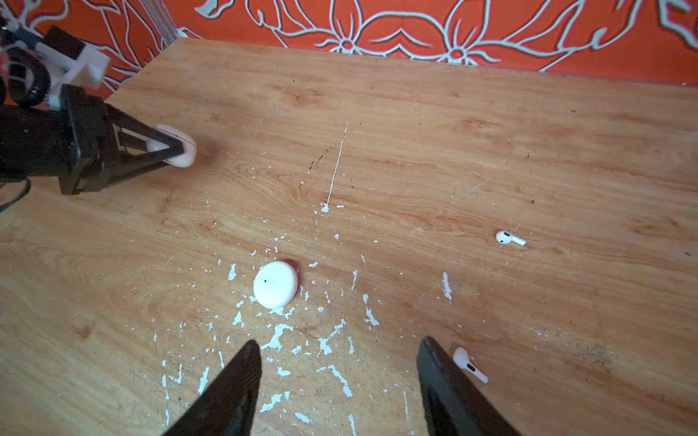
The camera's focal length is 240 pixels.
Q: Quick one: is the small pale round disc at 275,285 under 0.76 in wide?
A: nope
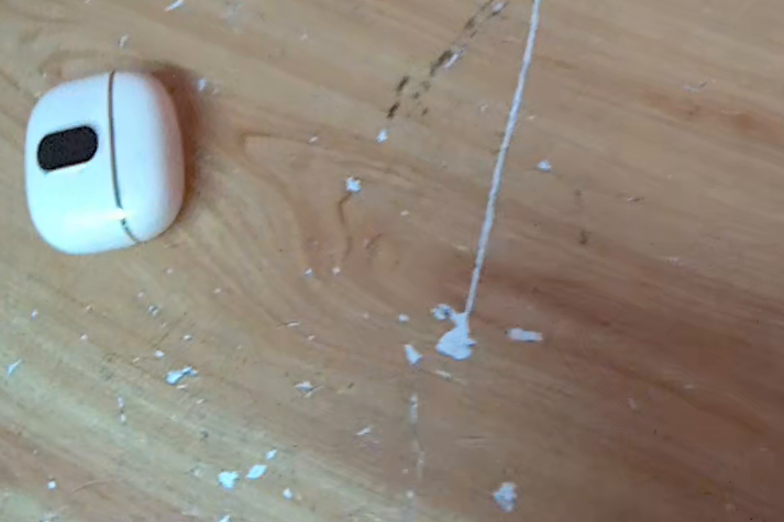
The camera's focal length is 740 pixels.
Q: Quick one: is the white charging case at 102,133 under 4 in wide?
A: yep
